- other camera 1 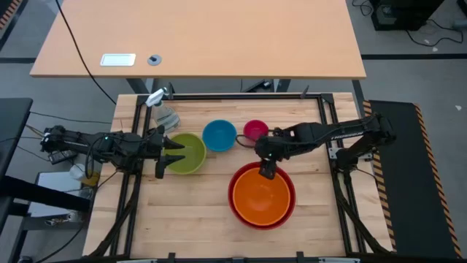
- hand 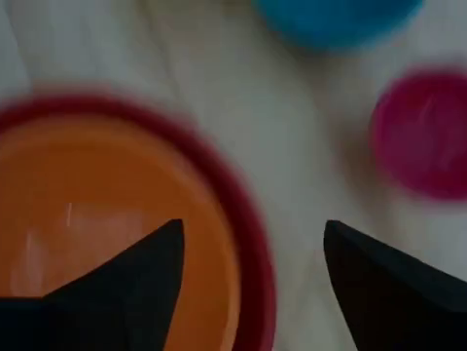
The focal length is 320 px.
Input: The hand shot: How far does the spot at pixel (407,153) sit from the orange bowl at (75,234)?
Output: 28 centimeters
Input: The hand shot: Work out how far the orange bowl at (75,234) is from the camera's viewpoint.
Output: 24 centimeters
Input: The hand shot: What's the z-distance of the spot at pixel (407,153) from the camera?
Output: 28 centimeters
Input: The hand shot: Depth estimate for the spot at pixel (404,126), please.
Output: 27 centimeters
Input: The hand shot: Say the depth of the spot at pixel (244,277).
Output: 20 centimeters
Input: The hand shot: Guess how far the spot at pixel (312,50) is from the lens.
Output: 30 centimeters
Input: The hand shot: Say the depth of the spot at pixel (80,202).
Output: 24 centimeters
